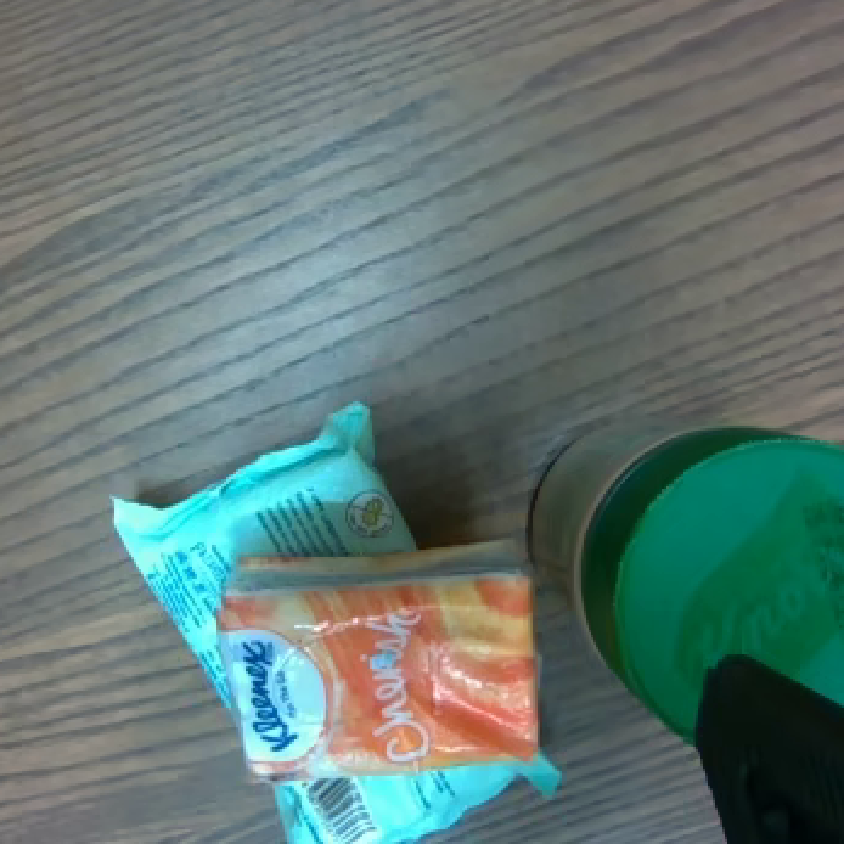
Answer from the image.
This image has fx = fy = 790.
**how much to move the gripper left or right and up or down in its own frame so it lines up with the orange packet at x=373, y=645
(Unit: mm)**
Move 11 millimeters right and 59 millimeters down.

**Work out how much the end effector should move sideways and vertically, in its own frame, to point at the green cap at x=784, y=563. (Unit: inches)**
Move 3.5 inches right and 0.8 inches down.

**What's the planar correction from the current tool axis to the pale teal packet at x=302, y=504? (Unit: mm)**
Shift 7 millimeters left and 40 millimeters down.

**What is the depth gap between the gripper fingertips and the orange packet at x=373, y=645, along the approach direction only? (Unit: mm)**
Close to 75 millimeters.

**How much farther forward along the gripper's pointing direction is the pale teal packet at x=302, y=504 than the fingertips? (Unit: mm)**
It's 106 millimeters.

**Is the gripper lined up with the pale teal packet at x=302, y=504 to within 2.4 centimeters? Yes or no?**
no

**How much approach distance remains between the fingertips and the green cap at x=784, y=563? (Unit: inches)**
Looks like 2.2 inches.

